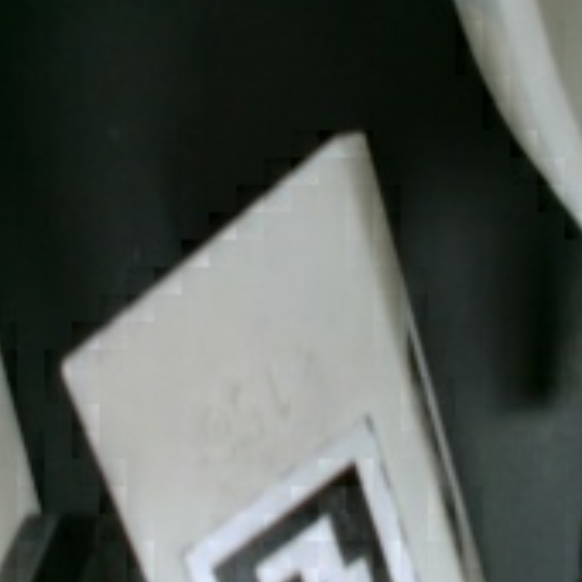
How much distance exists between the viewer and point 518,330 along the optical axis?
3.65 inches

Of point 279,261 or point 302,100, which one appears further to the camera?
point 302,100

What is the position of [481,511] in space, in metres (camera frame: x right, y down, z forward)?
(0.036, 0.024, 0.101)

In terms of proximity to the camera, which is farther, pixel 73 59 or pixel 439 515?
pixel 73 59

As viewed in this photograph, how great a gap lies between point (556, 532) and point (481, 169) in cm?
4.4

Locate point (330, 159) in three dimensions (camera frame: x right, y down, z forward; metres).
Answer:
(0.004, -0.008, 0.060)

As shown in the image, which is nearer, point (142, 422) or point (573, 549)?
point (142, 422)

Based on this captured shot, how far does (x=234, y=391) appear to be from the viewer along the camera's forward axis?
0.067 metres

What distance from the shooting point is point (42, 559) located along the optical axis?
0.243 feet

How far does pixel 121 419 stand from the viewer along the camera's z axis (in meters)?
0.070

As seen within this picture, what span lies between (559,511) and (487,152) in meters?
0.043

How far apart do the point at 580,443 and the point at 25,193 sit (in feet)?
0.331

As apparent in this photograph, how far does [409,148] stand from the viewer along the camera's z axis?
8.7 centimetres

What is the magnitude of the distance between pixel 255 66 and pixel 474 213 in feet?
0.127

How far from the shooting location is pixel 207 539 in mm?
72

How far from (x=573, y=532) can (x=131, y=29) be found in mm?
94

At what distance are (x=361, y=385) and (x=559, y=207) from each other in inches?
1.75

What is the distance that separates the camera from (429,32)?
0.272 ft

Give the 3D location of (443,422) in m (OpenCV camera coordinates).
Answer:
(0.028, 0.014, 0.098)

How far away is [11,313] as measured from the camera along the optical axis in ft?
0.330

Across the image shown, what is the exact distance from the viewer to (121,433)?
0.232 ft
